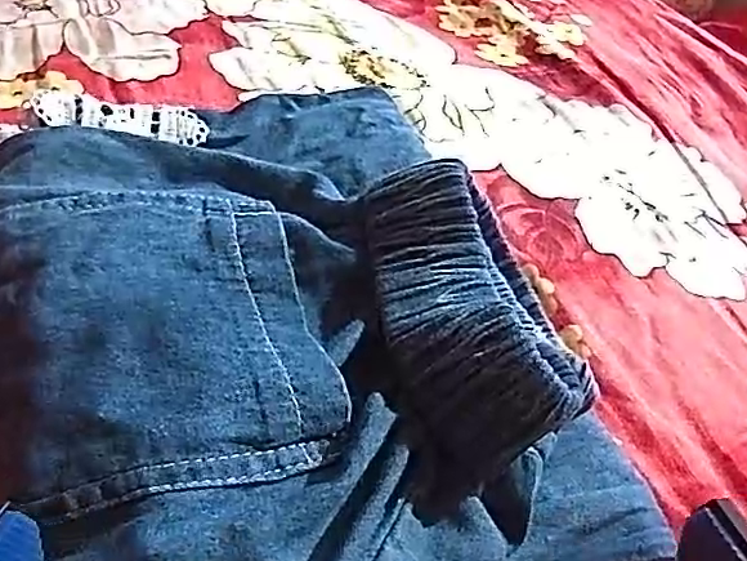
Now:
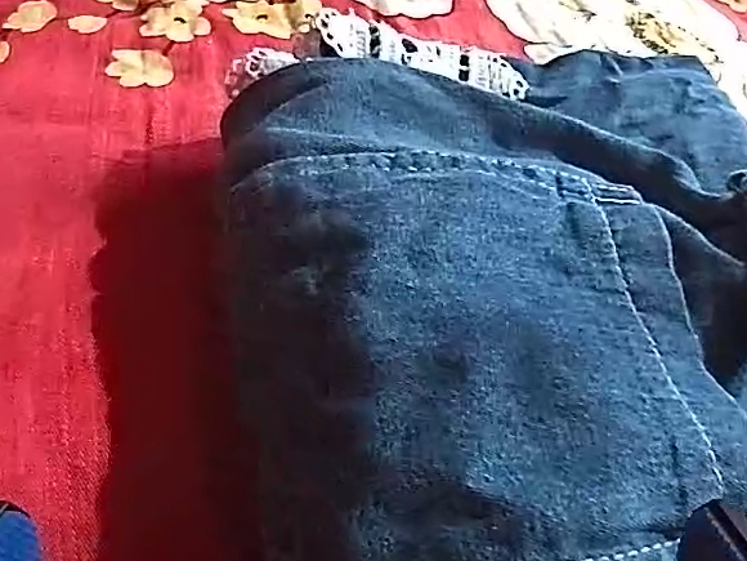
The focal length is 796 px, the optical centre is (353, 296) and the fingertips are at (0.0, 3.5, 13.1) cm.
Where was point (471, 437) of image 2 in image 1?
[104, 385]
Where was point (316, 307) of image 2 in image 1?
[12, 311]
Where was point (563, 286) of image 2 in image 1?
[191, 280]
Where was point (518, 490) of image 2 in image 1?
[134, 417]
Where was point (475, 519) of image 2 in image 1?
[105, 438]
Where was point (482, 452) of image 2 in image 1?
[111, 393]
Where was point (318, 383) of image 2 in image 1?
[12, 363]
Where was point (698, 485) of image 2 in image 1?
[277, 409]
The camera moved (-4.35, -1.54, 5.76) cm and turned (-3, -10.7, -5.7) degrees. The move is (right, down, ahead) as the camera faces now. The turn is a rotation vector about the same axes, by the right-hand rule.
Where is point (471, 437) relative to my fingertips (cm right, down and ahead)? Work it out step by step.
Match in image 1: (104, 385)
Lens distortion: too large to triangulate
Estimated depth ~ 12.5 cm
Right of the camera = (x - centre x) * depth / focal length = (471 - 353) * 12.5 / 796 = 1.9 cm
Down from the camera = (y - centre y) * depth / focal length = (437 - 296) * 12.5 / 796 = 2.2 cm
From the fingertips = (right, down, depth) - fingertips = (1.9, 2.2, 12.5) - (0.0, 3.5, 13.1) = (1.9, -1.3, -0.6) cm
Between the fingers? maybe
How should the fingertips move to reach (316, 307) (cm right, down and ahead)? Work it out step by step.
Match in image 1: (12, 311)
Lens distortion: too large to triangulate
Estimated depth ~ 14.7 cm
Right of the camera = (x - centre x) * depth / focal length = (316 - 353) * 14.7 / 796 = -0.7 cm
Down from the camera = (y - centre y) * depth / focal length = (307 - 296) * 14.7 / 796 = 0.2 cm
From the fingertips = (right, down, depth) - fingertips = (-0.7, 0.2, 14.7) - (0.0, 3.5, 13.1) = (-0.7, -3.3, 1.6) cm
Between the fingers? no
